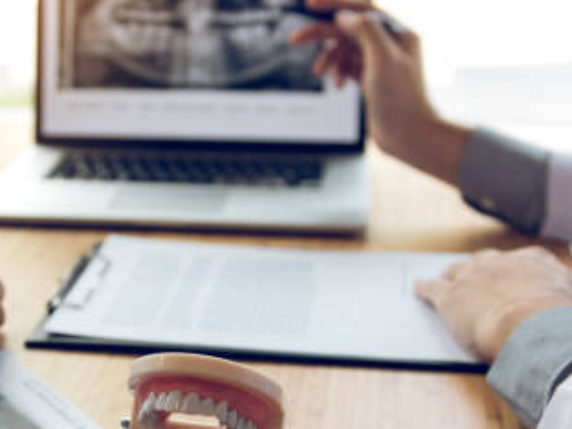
the clipboard camera depth (centimetres): 104.5
the laptop keyboard camera depth (centimetres): 126.7
the laptop seen at [189, 83] camera depth (centimetres): 131.9
the point at [107, 424] camera depth (centimetres): 86.0
the white paper seen at [259, 301] camera depth (centimetres): 100.3
